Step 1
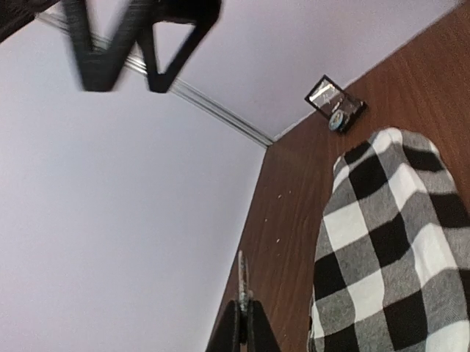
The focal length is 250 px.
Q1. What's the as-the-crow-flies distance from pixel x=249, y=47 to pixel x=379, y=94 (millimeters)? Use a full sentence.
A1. A straight line from pixel x=249, y=47 to pixel x=379, y=94 would be 323 mm long.

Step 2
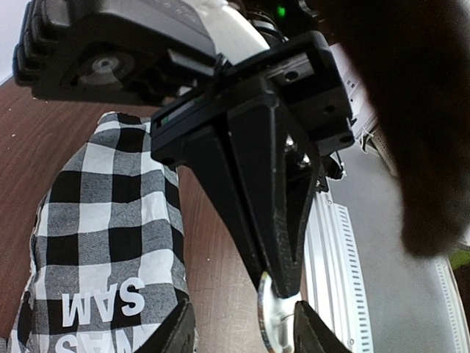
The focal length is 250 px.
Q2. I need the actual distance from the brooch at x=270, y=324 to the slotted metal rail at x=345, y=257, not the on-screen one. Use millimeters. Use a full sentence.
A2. The distance of the brooch at x=270, y=324 from the slotted metal rail at x=345, y=257 is about 382 mm.

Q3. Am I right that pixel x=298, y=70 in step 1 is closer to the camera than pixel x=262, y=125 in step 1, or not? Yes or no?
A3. yes

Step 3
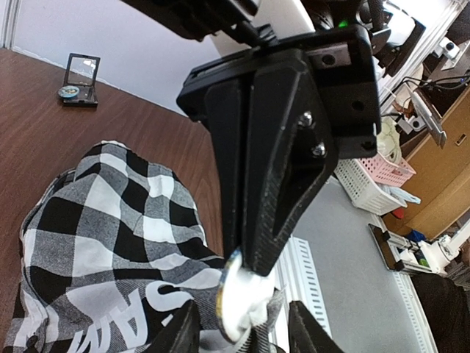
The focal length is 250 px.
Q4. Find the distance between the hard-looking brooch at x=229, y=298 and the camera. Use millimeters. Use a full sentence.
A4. The distance between the lens and the hard-looking brooch at x=229, y=298 is 76 mm.

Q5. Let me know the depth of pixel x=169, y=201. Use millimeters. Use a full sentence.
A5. In camera coordinates, pixel x=169, y=201 has a depth of 325 mm.

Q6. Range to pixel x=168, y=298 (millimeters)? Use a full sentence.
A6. The distance between the lens and pixel x=168, y=298 is 126 mm.

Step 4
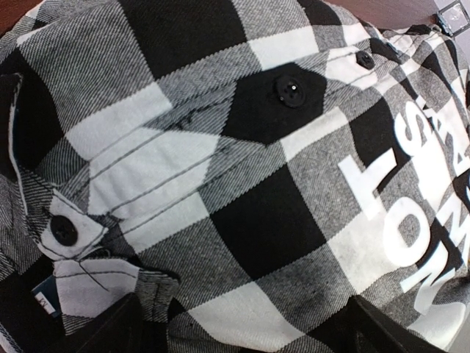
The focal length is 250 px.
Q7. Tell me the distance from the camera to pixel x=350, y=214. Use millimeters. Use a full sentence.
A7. The image puts pixel x=350, y=214 at a depth of 92 mm.

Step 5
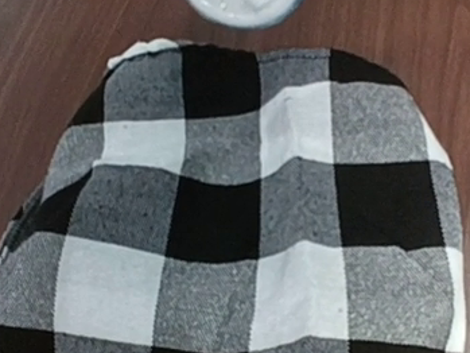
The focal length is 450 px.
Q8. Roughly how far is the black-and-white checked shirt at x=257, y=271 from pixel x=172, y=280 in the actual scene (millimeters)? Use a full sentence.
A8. The 3D distance between the black-and-white checked shirt at x=257, y=271 and pixel x=172, y=280 comes to 34 mm.

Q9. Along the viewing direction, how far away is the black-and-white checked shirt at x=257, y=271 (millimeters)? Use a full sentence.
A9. The camera's distance to the black-and-white checked shirt at x=257, y=271 comes out to 179 mm.

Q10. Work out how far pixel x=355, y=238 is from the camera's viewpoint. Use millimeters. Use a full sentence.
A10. From the lens, pixel x=355, y=238 is about 164 mm away.

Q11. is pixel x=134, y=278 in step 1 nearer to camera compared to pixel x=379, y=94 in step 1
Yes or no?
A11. no

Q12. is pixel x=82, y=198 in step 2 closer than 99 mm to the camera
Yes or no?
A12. no

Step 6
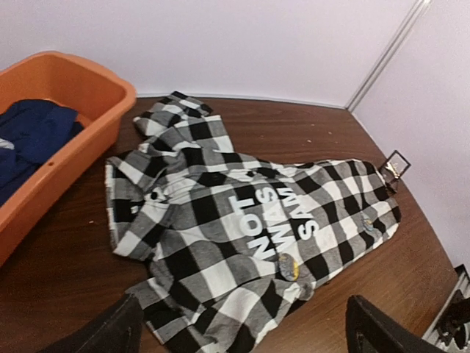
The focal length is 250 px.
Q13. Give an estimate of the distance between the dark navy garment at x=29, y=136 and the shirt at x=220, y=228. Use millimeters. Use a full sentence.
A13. The 3D distance between the dark navy garment at x=29, y=136 and the shirt at x=220, y=228 comes to 348 mm.

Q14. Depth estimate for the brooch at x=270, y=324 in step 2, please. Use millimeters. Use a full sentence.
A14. Looking through the camera, the brooch at x=270, y=324 in step 2 is about 82 mm away.

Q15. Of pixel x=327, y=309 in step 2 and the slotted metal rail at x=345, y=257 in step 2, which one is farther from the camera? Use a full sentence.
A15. Out of the slotted metal rail at x=345, y=257 in step 2 and pixel x=327, y=309 in step 2, the one further from the camera is the slotted metal rail at x=345, y=257 in step 2.

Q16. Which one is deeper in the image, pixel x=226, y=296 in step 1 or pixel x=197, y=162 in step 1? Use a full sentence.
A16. From the camera's viewpoint, the farther of pixel x=197, y=162 in step 1 and pixel x=226, y=296 in step 1 is pixel x=197, y=162 in step 1.

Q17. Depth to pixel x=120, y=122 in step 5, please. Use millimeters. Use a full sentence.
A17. The depth of pixel x=120, y=122 in step 5 is 215 mm.

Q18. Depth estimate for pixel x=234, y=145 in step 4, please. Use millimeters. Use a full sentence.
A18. The camera sees pixel x=234, y=145 in step 4 at a depth of 81 mm.

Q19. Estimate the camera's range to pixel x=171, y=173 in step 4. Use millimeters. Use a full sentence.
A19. Measured from the camera, pixel x=171, y=173 in step 4 is 75 mm away.

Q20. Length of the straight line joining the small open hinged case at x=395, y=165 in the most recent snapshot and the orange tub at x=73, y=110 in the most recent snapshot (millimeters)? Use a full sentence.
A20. The actual distance between the small open hinged case at x=395, y=165 in the most recent snapshot and the orange tub at x=73, y=110 in the most recent snapshot is close to 826 mm.

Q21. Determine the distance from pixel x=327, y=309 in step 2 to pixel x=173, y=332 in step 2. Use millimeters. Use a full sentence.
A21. The distance of pixel x=327, y=309 in step 2 from pixel x=173, y=332 in step 2 is about 339 mm.

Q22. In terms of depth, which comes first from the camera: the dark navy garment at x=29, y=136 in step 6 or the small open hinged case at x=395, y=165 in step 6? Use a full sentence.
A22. Of the dark navy garment at x=29, y=136 in step 6 and the small open hinged case at x=395, y=165 in step 6, the one in front from the camera's view is the dark navy garment.

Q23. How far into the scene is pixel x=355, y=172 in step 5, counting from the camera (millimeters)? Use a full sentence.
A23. Pixel x=355, y=172 in step 5 sits 178 mm from the camera.

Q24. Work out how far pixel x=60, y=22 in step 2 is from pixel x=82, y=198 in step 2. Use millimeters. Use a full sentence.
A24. A string stretched from pixel x=60, y=22 in step 2 to pixel x=82, y=198 in step 2 would measure 266 mm.

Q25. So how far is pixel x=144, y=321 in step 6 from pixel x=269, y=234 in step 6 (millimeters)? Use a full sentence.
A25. The real-world distance between pixel x=144, y=321 in step 6 and pixel x=269, y=234 in step 6 is approximately 220 mm.

